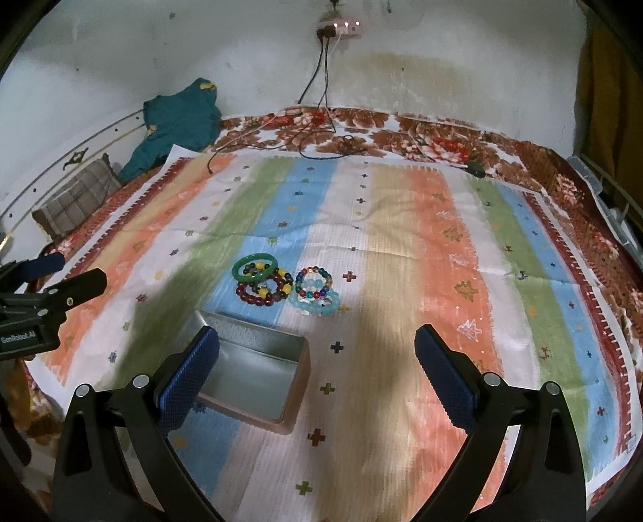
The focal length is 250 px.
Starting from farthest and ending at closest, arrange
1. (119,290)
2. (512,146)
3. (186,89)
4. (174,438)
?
1. (186,89)
2. (512,146)
3. (119,290)
4. (174,438)

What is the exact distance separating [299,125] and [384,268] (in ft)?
2.52

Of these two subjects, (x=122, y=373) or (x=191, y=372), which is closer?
(x=191, y=372)

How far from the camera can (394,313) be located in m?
0.32

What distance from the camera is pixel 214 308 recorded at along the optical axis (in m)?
0.34

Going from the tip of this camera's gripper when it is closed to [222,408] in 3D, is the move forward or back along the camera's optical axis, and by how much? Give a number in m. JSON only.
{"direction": "forward", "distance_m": 0.065}

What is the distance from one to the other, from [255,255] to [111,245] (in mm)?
414

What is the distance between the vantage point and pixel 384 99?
82.1cm

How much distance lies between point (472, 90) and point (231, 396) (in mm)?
1194

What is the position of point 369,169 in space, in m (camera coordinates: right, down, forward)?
(0.131, -0.252, 0.632)

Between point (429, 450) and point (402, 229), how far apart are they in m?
0.37

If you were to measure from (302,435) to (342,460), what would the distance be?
0.05 metres

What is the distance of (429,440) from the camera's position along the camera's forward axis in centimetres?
19.8

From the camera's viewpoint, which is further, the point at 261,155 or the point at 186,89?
the point at 186,89

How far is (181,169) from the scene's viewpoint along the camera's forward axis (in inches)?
28.01

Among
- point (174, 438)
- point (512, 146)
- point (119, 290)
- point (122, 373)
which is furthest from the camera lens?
point (512, 146)

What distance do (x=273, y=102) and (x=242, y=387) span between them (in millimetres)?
1093

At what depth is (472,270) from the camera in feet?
1.21

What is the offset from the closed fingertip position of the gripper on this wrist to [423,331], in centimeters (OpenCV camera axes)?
(4.6, -0.5, -2.6)

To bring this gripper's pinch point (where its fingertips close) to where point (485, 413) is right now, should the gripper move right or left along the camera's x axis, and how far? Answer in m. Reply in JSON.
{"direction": "right", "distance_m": 0.047}

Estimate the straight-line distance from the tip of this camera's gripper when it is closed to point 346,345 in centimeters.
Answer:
18.0

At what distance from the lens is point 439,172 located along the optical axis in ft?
2.07

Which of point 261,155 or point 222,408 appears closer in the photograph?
point 222,408

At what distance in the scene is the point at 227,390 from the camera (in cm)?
24.9

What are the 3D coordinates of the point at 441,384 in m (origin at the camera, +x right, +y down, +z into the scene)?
(0.048, 0.049, 0.081)

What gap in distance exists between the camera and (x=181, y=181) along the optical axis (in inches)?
25.63

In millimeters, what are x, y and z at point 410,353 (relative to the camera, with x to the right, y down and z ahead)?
(112, 114, 279)
